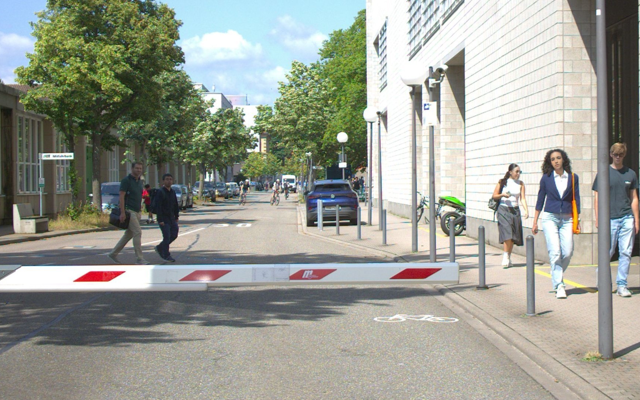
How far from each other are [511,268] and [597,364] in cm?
1075

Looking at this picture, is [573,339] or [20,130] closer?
[573,339]

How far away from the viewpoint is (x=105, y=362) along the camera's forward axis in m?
10.2

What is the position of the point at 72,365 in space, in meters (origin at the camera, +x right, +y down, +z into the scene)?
(-1.94, 1.29, 9.95)

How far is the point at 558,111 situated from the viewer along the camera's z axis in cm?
2147

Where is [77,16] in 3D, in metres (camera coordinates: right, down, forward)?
(-8.00, -6.03, 41.74)

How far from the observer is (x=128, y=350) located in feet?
36.0

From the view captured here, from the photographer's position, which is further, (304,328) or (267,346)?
(304,328)

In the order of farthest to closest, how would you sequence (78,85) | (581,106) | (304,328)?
(78,85) > (581,106) > (304,328)

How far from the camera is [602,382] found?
9184mm

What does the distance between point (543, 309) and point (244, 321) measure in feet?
10.2

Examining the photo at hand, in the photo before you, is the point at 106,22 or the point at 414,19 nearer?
the point at 106,22

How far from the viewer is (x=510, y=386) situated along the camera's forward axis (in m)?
9.34

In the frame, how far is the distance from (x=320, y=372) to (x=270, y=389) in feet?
3.01

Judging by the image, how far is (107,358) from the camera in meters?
10.6

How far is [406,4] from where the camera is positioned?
177ft

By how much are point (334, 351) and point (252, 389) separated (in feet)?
6.97

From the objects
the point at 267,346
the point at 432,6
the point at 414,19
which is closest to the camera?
the point at 267,346

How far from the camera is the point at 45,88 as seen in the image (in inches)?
1575

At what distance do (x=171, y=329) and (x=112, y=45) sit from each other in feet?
102

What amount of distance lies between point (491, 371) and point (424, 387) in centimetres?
93

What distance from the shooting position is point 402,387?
9147 millimetres

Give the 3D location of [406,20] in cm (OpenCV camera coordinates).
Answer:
(370, -767, 5435)
